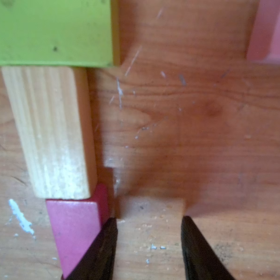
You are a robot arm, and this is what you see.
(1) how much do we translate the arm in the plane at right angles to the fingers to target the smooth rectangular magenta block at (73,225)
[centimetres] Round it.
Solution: 4 to the left / 1 up
